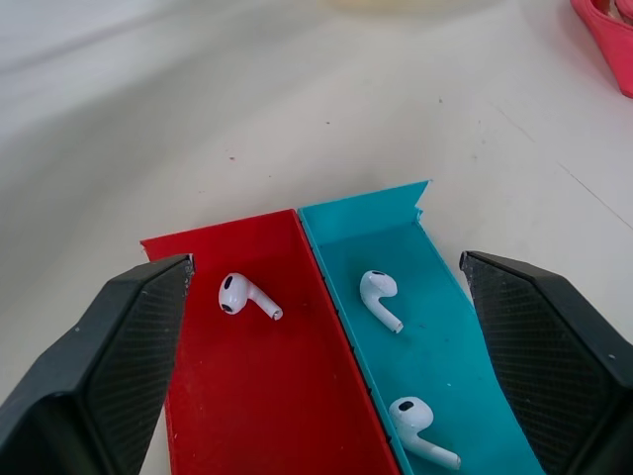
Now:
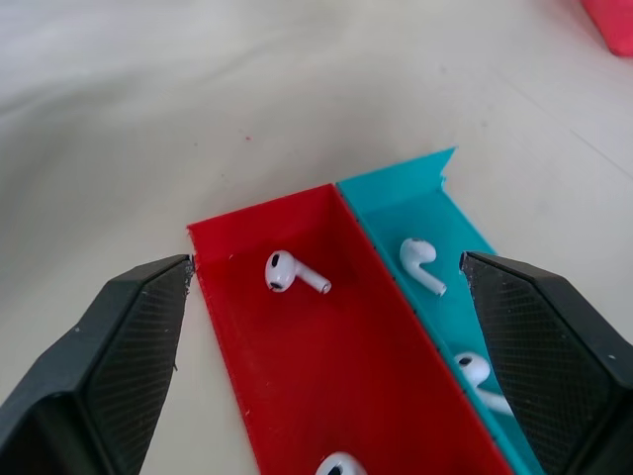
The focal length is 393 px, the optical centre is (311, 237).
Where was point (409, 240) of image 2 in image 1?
[370, 273]
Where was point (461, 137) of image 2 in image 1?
[447, 169]
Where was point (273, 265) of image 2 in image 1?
[225, 287]
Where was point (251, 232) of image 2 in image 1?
[209, 251]
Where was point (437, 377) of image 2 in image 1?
[365, 421]
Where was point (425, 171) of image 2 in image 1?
[398, 202]
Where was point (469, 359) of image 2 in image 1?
[411, 404]
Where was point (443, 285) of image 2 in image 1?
[399, 322]
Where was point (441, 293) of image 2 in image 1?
[397, 330]
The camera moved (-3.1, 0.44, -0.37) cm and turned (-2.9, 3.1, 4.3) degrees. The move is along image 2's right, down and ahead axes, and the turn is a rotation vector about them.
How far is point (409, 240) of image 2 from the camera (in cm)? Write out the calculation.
In image 1: (370, 273)
Lens distortion: small
With the camera's turn undone = (370, 273) rotated by (2.9, -3.1, -4.3) degrees = (350, 249)
Disparity in x = 350 − 409 = -59 px
Pixels from centre = 350 − 311 = 39 px
Depth = (focal length × move right − pixels from centre × move ahead) ÷ disparity = (393 × (-3.1) − 39 × (-0.37)) ÷ (-59) = (-1218.3 − (-14.43)) ÷ (-59) = -1203.87 ÷ (-59) = 20.4 cm
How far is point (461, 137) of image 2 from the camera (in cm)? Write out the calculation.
In image 1: (447, 169)
Lens distortion: small
With the camera's turn undone = (447, 169) rotated by (2.9, -3.1, -4.3) degrees = (419, 140)
Disparity in x = 419 − 461 = -42 px
Pixels from centre = 419 − 311 = 108 px
Depth = (focal length × move right − pixels from centre × move ahead) ÷ disparity = (393 × (-3.1) − 108 × (-0.37)) ÷ (-42) = (-1218.3 − (-39.96)) ÷ (-42) = -1178.34 ÷ (-42) = 28.1 cm
